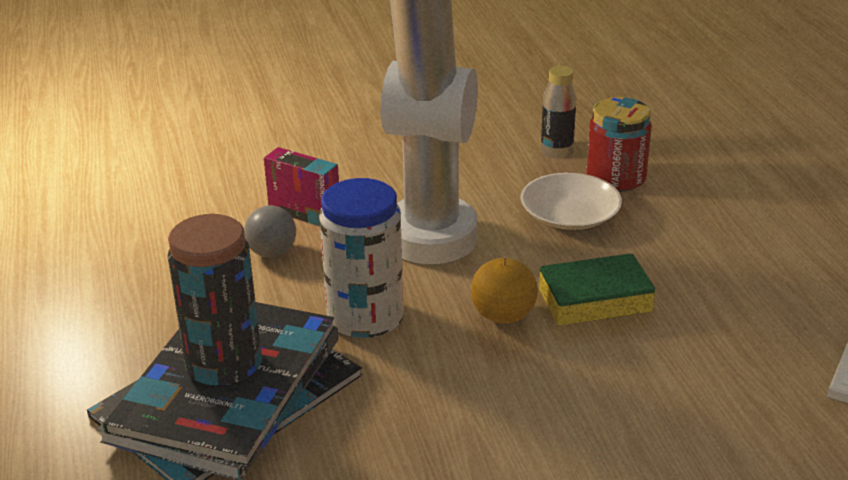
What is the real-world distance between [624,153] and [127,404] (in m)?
0.666

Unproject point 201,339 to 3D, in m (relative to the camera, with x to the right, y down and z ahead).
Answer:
(-0.202, 0.091, 1.097)

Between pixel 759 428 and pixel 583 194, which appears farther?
pixel 583 194

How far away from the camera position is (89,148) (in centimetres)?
159.8

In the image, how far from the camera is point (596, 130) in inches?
57.25

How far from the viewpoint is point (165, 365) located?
1160 millimetres

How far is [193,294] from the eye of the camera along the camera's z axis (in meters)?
1.069

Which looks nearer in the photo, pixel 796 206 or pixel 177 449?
pixel 177 449

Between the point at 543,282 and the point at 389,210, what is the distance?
21.3cm

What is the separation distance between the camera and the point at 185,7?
1988mm

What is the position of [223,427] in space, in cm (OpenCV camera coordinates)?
(-18.1, 16.9, 108.6)

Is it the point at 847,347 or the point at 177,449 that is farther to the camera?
the point at 847,347

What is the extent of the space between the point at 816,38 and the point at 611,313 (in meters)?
0.806

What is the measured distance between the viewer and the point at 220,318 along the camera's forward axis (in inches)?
42.67

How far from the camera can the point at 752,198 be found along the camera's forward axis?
1.469 m

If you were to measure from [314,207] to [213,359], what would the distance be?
350 mm

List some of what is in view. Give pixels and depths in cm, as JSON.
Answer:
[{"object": "jar", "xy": [362, 257], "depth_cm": 118.9}, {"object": "bottle", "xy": [558, 114], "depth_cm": 152.1}]

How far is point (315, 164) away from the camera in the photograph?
4.607 ft
